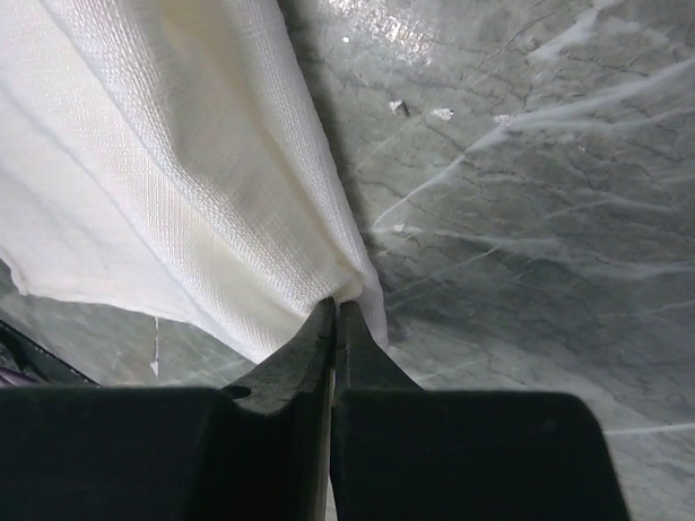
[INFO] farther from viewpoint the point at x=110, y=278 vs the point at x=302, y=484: The point at x=110, y=278.
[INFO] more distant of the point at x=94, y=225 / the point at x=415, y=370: The point at x=94, y=225.
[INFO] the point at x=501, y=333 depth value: 0.138 meters.
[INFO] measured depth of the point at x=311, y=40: 0.104 meters.
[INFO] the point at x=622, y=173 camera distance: 0.093 meters.
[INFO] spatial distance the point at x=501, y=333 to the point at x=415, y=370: 0.043 meters.
